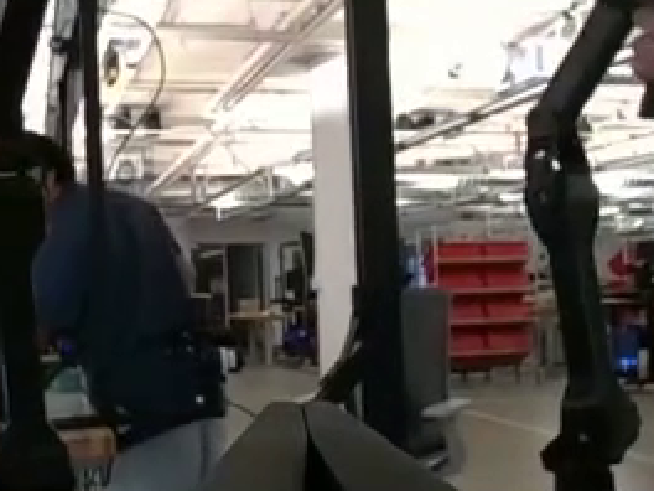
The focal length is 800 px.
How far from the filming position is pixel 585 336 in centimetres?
90.3

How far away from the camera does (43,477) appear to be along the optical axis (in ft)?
2.250

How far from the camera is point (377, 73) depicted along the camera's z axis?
841 mm

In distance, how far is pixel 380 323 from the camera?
0.818 metres

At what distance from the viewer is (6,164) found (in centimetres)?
73.8

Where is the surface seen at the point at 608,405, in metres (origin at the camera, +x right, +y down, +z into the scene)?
(0.304, 0.176, 0.905)

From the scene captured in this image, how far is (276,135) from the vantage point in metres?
5.359

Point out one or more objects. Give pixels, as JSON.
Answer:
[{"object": "standing person", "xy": [120, 321]}]

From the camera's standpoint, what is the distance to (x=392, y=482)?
79mm

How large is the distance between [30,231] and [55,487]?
238mm

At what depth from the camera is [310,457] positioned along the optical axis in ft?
0.281

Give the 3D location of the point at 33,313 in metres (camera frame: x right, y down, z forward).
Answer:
(-0.275, 0.063, 0.722)
